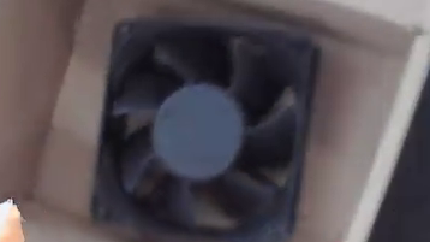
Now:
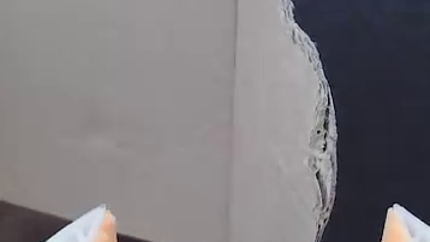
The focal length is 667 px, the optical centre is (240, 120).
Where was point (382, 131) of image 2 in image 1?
out of view
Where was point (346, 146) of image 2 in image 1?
out of view
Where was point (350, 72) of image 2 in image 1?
out of view
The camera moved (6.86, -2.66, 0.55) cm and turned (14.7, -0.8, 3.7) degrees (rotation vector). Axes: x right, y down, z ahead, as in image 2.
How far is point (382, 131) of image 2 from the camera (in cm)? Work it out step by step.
Same point in image 1: out of view, so can't triangulate
Estimated depth: about 30.6 cm
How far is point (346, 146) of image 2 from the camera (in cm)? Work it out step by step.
Same point in image 1: out of view, so can't triangulate
Estimated depth: about 30.8 cm
